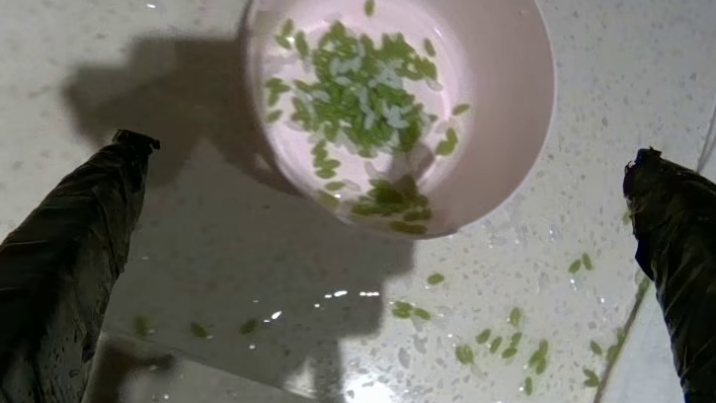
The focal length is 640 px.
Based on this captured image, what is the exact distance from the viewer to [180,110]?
27.4 centimetres

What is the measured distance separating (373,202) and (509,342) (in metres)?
0.097

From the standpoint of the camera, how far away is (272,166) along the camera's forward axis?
0.284 meters

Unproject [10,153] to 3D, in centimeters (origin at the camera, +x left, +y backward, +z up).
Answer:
(13.7, -24.8, 1.9)

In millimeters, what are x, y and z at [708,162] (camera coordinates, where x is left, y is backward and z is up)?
(-194, -372, 21)

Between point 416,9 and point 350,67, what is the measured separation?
0.147ft

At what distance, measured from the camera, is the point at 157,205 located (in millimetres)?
267

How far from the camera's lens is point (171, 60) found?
0.275m

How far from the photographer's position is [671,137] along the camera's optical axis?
367mm

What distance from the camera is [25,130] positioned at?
0.251 m

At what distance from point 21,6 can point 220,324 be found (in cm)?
15.3

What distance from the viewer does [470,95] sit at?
12.82 inches

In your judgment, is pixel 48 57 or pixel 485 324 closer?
pixel 48 57

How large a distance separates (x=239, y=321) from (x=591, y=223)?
18.8 cm

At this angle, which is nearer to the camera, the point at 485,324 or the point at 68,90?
the point at 68,90

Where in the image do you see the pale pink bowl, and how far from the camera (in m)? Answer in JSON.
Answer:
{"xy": [505, 49], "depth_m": 0.327}

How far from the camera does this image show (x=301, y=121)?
292mm

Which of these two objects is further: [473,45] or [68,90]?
[473,45]
